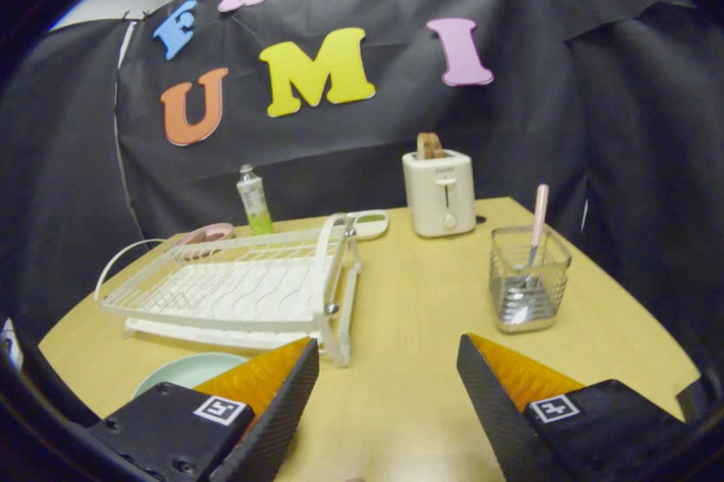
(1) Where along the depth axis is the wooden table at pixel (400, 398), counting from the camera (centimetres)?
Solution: 21.2 cm
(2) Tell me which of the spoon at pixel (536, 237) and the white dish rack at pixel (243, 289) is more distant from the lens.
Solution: the white dish rack
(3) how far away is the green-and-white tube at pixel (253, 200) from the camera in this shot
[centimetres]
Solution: 60.3 cm
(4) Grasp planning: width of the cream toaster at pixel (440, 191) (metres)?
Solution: 0.129 m
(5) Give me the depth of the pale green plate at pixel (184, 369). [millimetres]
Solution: 211 mm
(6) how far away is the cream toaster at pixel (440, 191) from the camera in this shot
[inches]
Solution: 20.3 in
